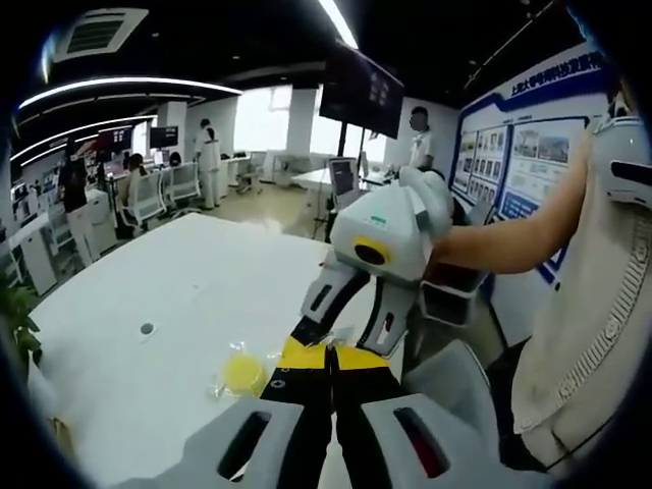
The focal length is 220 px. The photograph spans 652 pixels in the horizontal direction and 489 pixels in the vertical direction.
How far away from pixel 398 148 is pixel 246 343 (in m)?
4.557

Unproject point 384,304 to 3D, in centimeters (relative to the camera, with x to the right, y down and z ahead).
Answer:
(4.5, 5.0, 17.2)

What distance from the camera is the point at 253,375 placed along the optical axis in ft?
1.068

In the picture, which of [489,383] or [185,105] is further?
[185,105]

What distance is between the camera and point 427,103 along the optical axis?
135.21 inches

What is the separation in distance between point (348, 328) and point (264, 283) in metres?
0.291

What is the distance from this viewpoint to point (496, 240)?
0.229m

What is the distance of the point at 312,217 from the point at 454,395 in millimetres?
3269

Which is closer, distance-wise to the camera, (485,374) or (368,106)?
(485,374)

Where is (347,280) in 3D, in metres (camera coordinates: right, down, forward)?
(0.015, 0.030, 0.181)

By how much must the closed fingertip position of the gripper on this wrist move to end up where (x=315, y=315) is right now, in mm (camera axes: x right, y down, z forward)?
(-10, 10, 53)

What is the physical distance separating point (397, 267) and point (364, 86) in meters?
0.937

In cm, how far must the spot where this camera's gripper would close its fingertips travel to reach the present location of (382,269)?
6.1

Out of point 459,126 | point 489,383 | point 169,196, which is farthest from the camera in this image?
point 459,126

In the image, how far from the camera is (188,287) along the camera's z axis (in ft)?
1.806

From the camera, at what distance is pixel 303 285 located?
2.134 feet

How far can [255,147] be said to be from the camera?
4.873m

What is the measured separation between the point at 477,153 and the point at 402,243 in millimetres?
3591

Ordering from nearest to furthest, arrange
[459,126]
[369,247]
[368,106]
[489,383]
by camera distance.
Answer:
[369,247], [489,383], [368,106], [459,126]

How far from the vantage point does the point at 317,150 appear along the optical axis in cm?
466.2

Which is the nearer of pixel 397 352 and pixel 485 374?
pixel 485 374

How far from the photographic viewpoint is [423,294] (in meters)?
1.080

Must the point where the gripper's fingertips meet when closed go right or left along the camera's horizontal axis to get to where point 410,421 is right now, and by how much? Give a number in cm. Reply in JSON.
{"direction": "right", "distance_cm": 2.6}

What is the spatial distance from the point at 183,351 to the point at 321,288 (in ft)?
1.368

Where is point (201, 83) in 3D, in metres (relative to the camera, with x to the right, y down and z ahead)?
(-2.758, -3.451, 2.997)

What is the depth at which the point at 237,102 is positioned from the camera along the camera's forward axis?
14.615 ft

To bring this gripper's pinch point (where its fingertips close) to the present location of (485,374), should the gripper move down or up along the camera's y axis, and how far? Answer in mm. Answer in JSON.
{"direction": "down", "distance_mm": 159}
